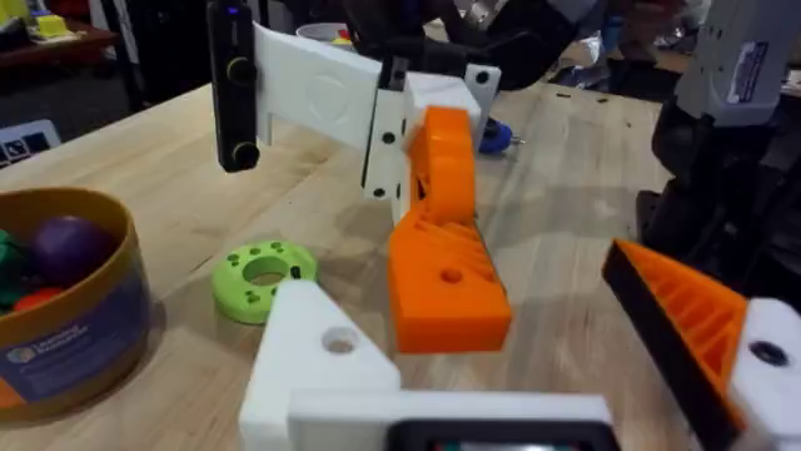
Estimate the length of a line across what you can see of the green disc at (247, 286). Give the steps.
Real size: about 8.6 cm
Edge pixels: (220, 311), (295, 245)
Size in pixels = sqrt((295 - 220)^2 + (311 - 245)^2) = 100 px
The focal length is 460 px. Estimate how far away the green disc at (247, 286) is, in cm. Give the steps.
Depth = focal length * real size / size in pixels = 460 * 8.6 / 100 = 39.6 cm
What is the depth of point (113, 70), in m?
3.414
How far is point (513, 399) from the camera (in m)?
0.104
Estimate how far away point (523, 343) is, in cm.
36.5
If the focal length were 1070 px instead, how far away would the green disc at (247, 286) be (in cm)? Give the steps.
Depth = focal length * real size / size in pixels = 1070 * 8.6 / 100 = 92.0 cm
